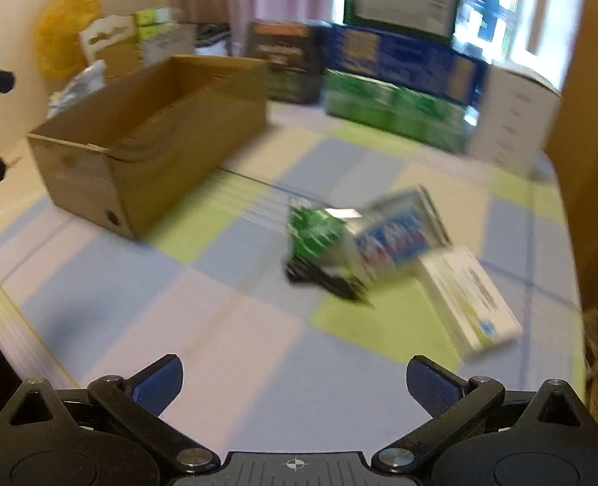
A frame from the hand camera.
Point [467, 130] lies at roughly 52 centimetres from the camera.
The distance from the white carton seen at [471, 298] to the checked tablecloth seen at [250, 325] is 21 centimetres.
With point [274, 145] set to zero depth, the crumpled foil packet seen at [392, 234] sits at -21 centimetres.
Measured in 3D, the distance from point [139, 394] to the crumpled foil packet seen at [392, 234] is 28 centimetres.
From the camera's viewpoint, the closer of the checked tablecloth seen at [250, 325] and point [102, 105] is the checked tablecloth seen at [250, 325].
